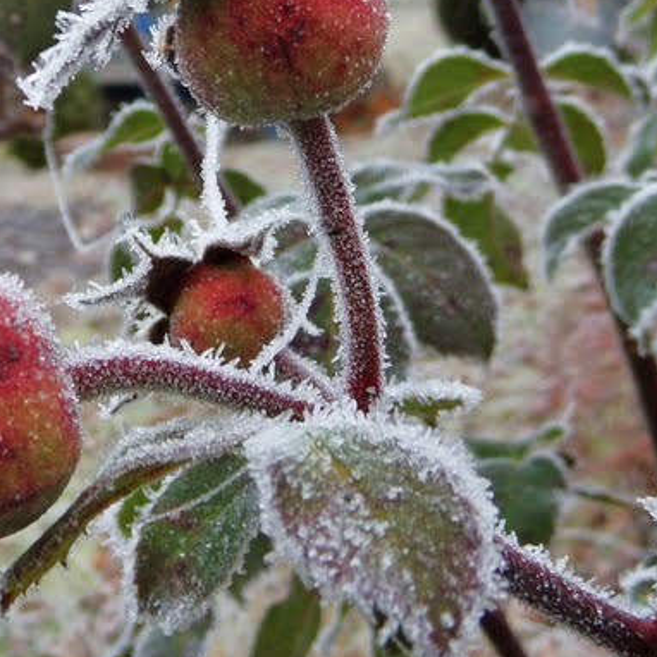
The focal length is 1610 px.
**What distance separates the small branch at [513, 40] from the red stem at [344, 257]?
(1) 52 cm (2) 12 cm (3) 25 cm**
(2)

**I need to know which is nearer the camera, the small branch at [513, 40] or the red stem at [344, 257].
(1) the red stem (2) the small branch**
(1)

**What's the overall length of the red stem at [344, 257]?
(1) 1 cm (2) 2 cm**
(2)

